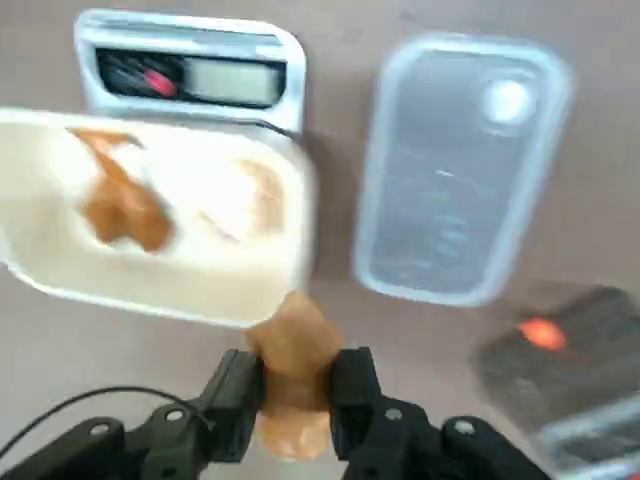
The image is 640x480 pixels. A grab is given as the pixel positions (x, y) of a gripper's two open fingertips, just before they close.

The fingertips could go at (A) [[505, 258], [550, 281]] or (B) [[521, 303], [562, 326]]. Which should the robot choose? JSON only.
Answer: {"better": "B", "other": "misses"}

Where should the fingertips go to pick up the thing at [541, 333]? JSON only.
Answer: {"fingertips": [[508, 329], [562, 309]]}

